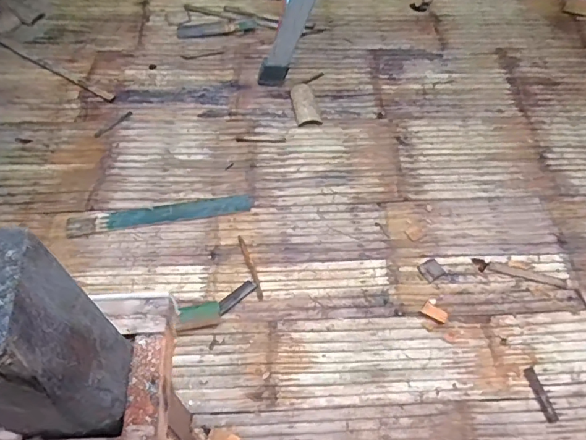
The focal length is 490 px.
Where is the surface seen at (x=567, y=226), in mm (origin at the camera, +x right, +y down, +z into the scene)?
(711, 17, 1266)

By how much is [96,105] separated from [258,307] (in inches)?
32.34

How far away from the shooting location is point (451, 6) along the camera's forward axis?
1.83 m

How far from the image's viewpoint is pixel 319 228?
4.029 feet

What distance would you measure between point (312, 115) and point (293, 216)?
36.9 cm

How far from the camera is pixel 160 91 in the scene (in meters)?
1.50

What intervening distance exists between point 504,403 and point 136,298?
78.8 cm

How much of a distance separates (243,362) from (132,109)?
0.84 meters

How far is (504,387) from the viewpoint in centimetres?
102.0

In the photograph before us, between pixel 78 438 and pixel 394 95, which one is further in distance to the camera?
pixel 394 95

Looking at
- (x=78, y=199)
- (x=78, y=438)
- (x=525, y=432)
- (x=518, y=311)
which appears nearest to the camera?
(x=78, y=438)

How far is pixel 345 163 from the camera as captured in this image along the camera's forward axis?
1.36 m

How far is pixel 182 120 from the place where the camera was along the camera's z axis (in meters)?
1.44

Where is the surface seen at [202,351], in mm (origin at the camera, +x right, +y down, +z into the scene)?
(-192, 279, 1040)

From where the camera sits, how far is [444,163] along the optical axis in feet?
4.54

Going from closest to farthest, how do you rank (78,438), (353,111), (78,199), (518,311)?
(78,438) → (518,311) → (78,199) → (353,111)

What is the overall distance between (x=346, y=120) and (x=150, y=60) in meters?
0.67

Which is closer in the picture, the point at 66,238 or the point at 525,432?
the point at 525,432

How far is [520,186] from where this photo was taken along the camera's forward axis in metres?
1.34

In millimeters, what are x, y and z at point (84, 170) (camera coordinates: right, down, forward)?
(-556, -131, 1310)

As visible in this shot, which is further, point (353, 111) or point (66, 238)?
point (353, 111)

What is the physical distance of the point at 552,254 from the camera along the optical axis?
1.21 m

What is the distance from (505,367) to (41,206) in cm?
116.3
